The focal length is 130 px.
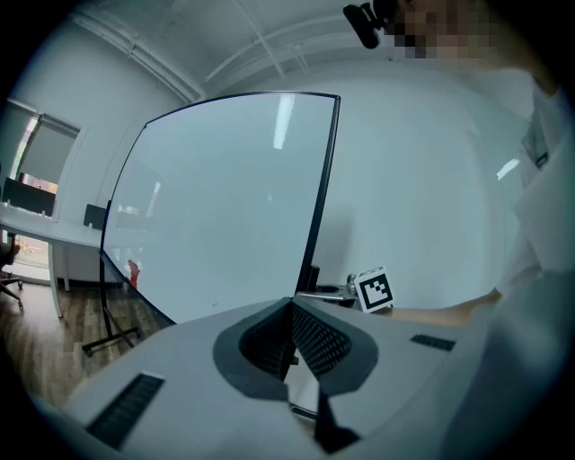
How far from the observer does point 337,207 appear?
0.700 metres

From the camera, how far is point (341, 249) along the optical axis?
65.1 cm

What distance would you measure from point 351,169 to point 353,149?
0.498 feet

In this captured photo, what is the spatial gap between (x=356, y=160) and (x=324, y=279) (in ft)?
2.308

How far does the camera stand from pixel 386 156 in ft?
2.086

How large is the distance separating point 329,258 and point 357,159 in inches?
23.59

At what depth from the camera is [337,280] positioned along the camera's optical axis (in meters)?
0.630

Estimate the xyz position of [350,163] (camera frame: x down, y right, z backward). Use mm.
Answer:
(-387, 368, -712)

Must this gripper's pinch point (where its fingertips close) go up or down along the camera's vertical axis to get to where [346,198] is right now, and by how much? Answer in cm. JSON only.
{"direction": "up", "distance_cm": 22.4}

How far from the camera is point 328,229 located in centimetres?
69.6

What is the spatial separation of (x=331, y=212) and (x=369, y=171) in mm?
330

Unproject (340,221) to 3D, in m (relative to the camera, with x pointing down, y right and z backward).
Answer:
(-0.042, 0.275, -0.680)

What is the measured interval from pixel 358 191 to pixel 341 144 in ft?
1.172

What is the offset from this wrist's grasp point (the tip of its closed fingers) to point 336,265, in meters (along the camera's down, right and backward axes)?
(0.128, 0.234, -0.538)

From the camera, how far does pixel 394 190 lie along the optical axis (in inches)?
23.49

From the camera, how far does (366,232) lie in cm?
62.2

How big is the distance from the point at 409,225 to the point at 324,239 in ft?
1.453

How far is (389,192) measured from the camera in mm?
607

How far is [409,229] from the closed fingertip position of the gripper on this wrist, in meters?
0.732

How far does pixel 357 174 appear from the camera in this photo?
27.09 inches

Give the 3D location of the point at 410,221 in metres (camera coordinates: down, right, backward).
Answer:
(-0.040, 0.610, -0.544)
